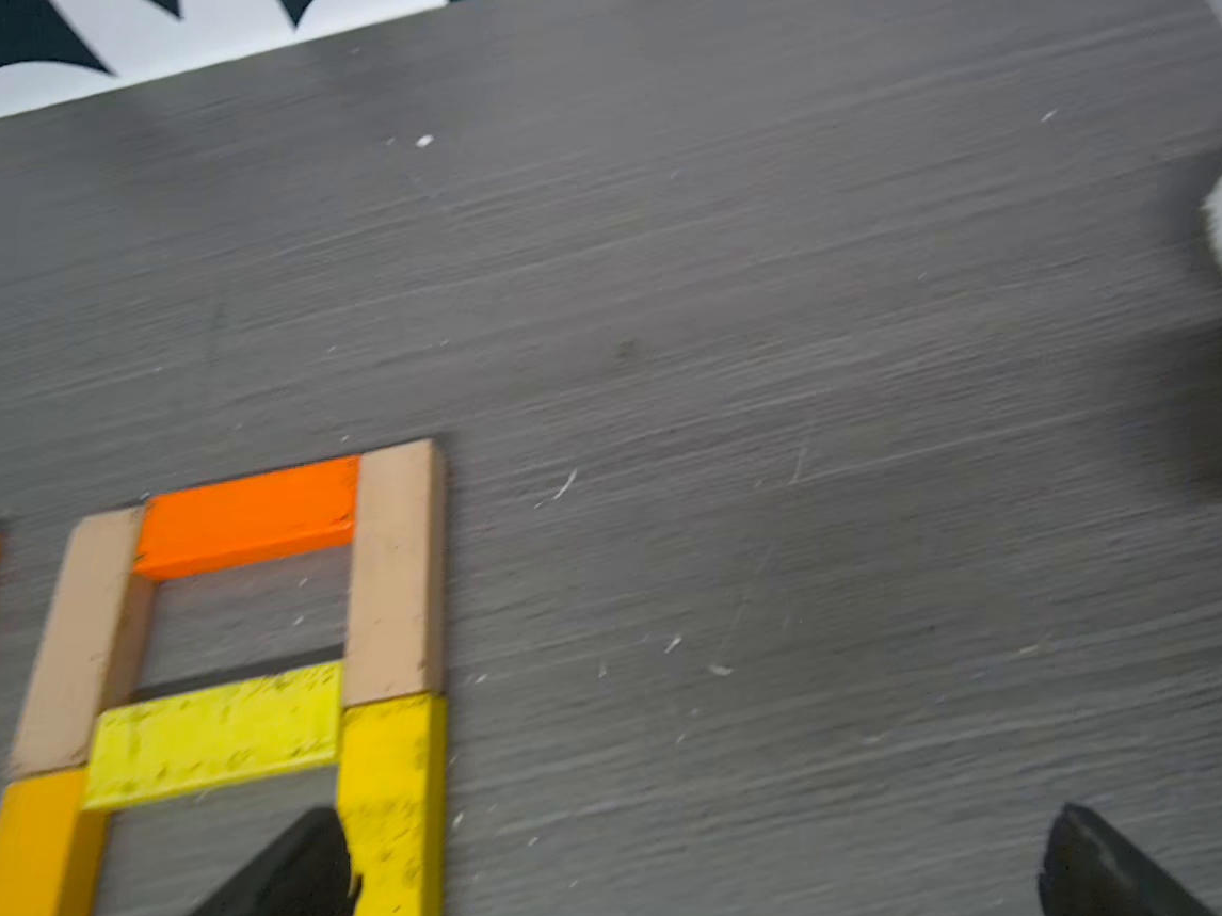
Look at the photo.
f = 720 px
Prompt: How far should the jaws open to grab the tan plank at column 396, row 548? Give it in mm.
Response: 35 millimetres.

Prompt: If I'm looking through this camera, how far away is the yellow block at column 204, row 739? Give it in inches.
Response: 9.7 inches.

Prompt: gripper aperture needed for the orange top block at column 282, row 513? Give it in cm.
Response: 3.3 centimetres.

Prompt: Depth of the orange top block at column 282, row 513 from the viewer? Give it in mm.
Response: 280 millimetres.

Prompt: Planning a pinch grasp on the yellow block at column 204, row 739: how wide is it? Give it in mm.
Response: 32 millimetres.

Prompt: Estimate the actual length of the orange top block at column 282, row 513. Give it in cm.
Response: 9.0 centimetres.

